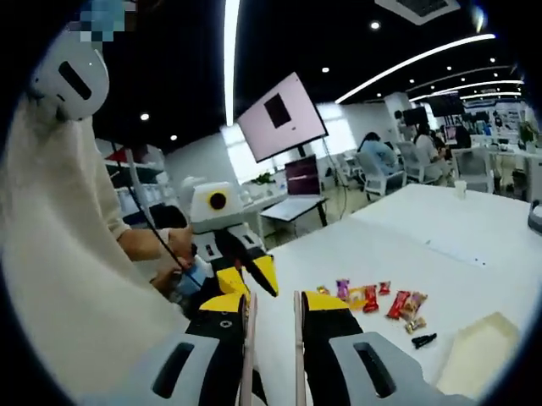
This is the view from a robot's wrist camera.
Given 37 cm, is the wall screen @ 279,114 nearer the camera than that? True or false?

False

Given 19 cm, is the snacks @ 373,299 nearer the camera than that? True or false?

False

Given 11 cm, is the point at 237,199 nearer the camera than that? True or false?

False

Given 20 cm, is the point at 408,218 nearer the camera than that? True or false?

False

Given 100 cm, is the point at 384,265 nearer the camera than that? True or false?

True

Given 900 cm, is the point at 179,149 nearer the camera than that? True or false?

True

